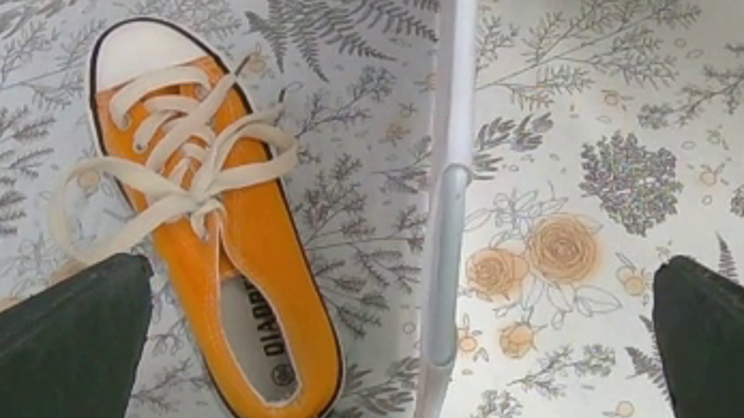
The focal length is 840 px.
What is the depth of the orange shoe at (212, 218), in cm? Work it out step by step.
True size ≈ 18.7 cm
Edges: (91, 99), (340, 345)
Size in the image = sqrt((340 - 91)^2 + (345 - 99)^2) = 350 px
Distance = focal length * true size / size in the image = 840 * 18.7 / 350 = 44.9 cm
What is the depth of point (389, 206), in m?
0.469
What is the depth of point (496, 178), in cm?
47.8
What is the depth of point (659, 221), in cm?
47.0
